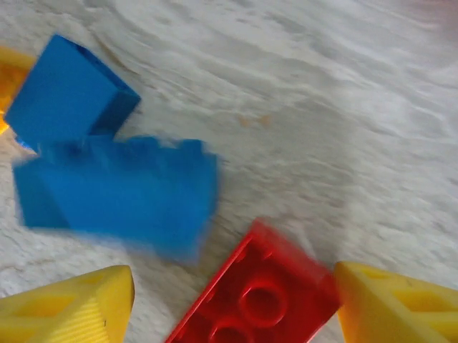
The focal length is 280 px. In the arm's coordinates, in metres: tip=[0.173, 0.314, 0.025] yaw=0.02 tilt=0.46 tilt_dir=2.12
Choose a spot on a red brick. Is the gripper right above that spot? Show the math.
Red brick: pixel (257, 300)
Going straight down, the gripper lands at: (233, 277)
Offset right in the image: about 0.009 m
Offset up in the image: about -0.005 m
Image right, in the arm's axes = (cos(yaw), sin(yaw)) = (cos(0.02), sin(0.02)) = (1.000, 0.020)
Image up, in the arm's axes = (-sin(yaw), cos(yaw)) = (-0.020, 1.000)
Move = offset right * image right + offset up * image up = 0.009 * (1.000, 0.020) + (-0.005) * (-0.020, 1.000) = (0.009, -0.005) m
Goal = tip + move = (0.173, 0.314) + (0.009, -0.005) = (0.182, 0.309) m
Length of the move = sqrt(0.009^2 + (-0.005)^2) = 0.010 m
Lined up (within 0.02 m)? 0.010 < 0.02, so yes
